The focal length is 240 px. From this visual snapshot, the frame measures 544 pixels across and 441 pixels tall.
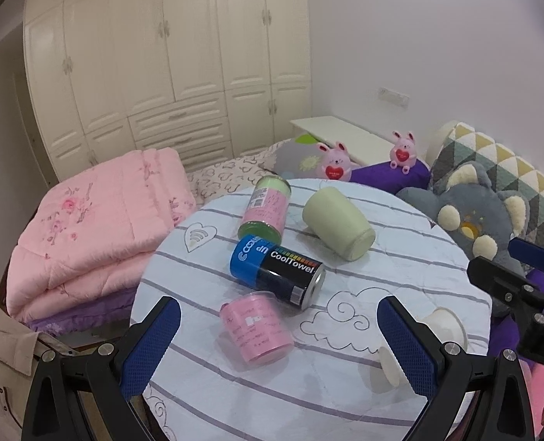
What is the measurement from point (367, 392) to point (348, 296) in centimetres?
13.3

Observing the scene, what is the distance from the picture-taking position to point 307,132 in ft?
4.912

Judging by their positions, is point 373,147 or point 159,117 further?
point 159,117

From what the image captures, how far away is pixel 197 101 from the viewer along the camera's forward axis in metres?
1.620

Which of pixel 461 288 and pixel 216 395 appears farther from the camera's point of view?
pixel 461 288

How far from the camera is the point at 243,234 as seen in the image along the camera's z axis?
344 mm

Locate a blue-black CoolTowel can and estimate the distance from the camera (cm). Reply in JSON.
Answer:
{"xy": [277, 271], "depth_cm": 27.1}

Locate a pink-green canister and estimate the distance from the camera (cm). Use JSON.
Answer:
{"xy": [265, 211], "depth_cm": 34.6}

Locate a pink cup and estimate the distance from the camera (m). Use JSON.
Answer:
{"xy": [257, 330], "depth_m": 0.215}

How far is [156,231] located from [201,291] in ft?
1.637

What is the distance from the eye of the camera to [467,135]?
0.706m

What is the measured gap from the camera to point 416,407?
0.163 m

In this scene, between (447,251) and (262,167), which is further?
(262,167)

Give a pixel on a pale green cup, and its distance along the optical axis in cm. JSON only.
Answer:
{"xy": [339, 223], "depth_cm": 32.8}

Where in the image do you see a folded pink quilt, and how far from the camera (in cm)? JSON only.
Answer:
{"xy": [92, 227], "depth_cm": 70.0}

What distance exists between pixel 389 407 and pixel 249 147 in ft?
6.793

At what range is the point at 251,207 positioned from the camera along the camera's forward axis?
1.171 ft

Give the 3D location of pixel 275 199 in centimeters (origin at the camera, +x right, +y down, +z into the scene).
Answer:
(0.5, -3.3, 37.2)

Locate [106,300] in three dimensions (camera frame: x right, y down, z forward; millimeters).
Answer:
(-615, 287, 689)

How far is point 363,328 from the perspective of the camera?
0.839 ft

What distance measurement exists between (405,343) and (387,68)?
60.67 inches

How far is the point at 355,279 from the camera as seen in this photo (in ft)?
1.033
